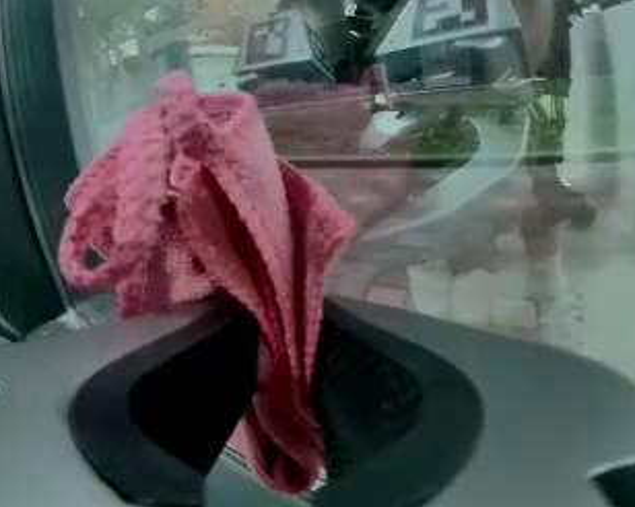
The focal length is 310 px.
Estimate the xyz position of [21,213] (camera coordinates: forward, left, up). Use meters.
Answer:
(0.323, 0.398, 0.022)

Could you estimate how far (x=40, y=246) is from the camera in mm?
357

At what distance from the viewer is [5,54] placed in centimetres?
23.1

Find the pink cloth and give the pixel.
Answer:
(211,215)

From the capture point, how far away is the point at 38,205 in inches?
13.31

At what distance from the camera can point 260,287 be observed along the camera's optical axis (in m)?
0.098

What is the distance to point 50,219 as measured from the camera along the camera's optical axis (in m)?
0.359

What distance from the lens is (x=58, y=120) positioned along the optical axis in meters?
0.328

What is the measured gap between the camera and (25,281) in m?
0.349

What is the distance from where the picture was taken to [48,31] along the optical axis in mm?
265
